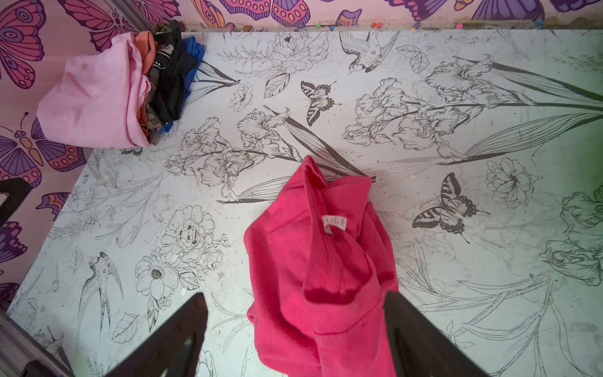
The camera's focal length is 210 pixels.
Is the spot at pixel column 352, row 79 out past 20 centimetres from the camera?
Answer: Yep
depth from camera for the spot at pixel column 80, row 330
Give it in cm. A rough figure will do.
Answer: Approximately 38 centimetres
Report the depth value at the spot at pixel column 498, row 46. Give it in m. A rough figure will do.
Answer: Approximately 0.34 metres
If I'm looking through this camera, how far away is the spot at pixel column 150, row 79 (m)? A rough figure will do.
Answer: Approximately 0.41 metres
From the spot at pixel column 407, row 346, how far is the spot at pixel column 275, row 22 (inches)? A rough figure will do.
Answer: Approximately 23 inches
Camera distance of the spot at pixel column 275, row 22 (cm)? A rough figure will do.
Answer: Approximately 49 centimetres
